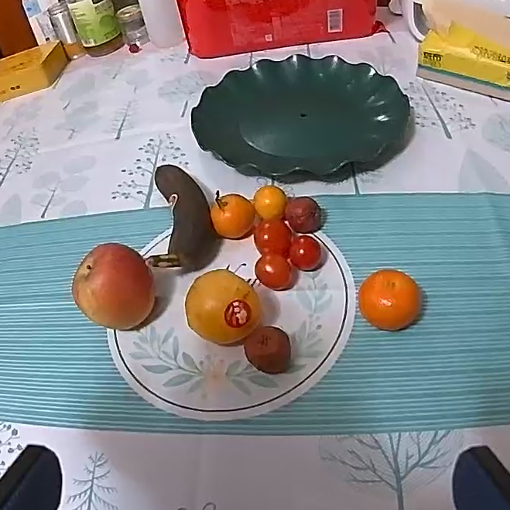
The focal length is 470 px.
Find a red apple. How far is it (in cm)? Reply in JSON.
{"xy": [115, 294], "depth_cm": 34.8}
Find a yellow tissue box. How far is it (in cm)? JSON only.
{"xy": [29, 70], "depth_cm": 65.6}
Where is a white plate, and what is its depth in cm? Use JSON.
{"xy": [184, 374], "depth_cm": 35.4}
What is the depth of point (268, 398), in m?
0.335
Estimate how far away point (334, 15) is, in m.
0.583
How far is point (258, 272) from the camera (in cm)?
37.7
